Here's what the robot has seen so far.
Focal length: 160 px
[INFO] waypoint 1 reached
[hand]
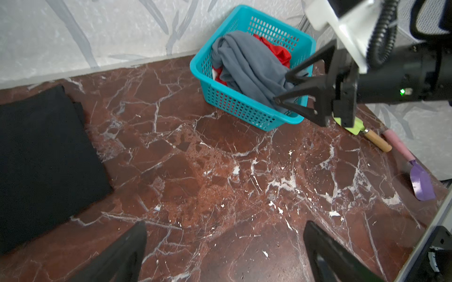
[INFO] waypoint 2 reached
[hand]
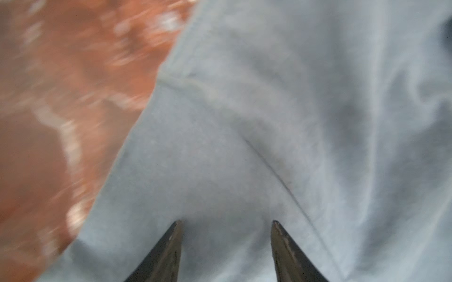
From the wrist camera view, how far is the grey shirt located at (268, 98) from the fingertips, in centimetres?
about 8.0 cm

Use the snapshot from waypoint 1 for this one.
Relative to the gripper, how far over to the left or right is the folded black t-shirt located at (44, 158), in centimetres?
30.9 cm to the left

